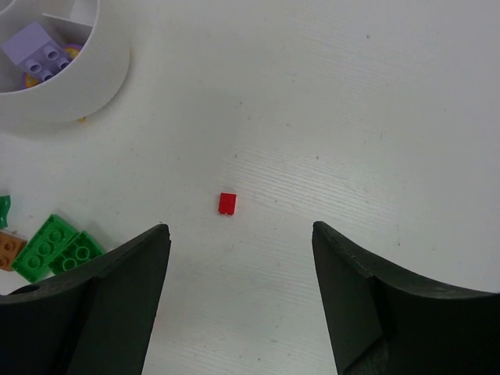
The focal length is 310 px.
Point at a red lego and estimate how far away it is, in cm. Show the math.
Location: (228, 199)
Edges: (225, 214), (229, 193)
Span in pixels = sqrt((229 - 225)^2 + (214 - 193)^2) = 21 px
Actual span: about 2.2 cm
Distance from the camera = focal length * actual span / span in pixels = 310 * 2.2 / 21 = 32.5 cm
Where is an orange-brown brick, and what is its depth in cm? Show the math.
Location: (11, 245)
Edges: (2, 268), (13, 236)
Span in pixels = sqrt((13 - 2)^2 + (268 - 236)^2) = 34 px
Actual span: about 3.2 cm
Distance from the camera = focal length * actual span / span in pixels = 310 * 3.2 / 34 = 29.2 cm
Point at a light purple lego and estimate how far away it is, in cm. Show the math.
Location: (32, 50)
Edges: (20, 68), (52, 38)
Span in pixels = sqrt((52 - 20)^2 + (68 - 38)^2) = 44 px
Actual span: about 3.1 cm
Distance from the camera = focal length * actual span / span in pixels = 310 * 3.1 / 44 = 21.8 cm
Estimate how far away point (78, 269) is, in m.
0.089
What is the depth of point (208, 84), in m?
0.337
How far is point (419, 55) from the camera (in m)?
0.347
